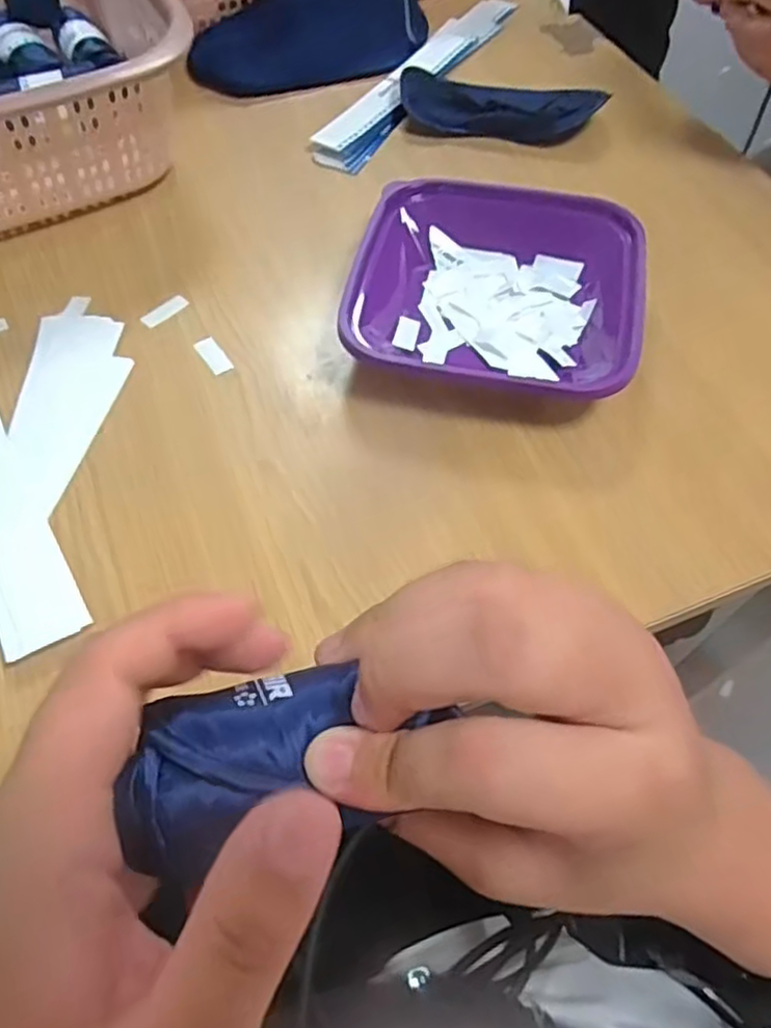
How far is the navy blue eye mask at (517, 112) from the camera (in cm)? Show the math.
Edge pixels: (399, 80), (604, 105)
True span ≈ 17.2 cm
Apparent span = √((604 − 399)² + (105 − 80)²) = 207 px
Focal length ≈ 710 px
Distance from the camera = focal length × true span ÷ apparent span = 710 × 17.2 ÷ 207 = 59.0 cm
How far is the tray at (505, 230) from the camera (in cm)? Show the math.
Edge pixels: (349, 272), (646, 316)
True span ≈ 19.7 cm
Apparent span = √((646 − 349)² + (316 − 272)²) = 300 px
Distance from the camera = focal length × true span ÷ apparent span = 710 × 19.7 ÷ 300 = 46.6 cm
